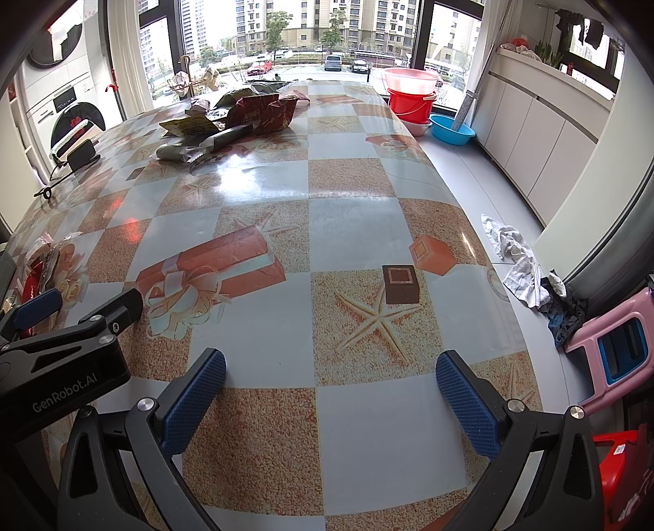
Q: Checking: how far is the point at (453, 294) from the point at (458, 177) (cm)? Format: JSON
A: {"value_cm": 136}
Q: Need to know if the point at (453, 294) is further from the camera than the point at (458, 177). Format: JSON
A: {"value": false}
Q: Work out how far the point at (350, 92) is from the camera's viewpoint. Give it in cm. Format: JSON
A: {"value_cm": 36}
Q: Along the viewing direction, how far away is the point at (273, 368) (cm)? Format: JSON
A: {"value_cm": 11}
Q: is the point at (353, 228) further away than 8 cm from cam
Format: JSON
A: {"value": true}
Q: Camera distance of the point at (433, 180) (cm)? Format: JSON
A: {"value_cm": 20}
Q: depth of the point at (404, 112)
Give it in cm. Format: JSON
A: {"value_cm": 130}
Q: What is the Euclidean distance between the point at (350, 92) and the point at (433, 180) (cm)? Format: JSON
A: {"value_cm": 30}
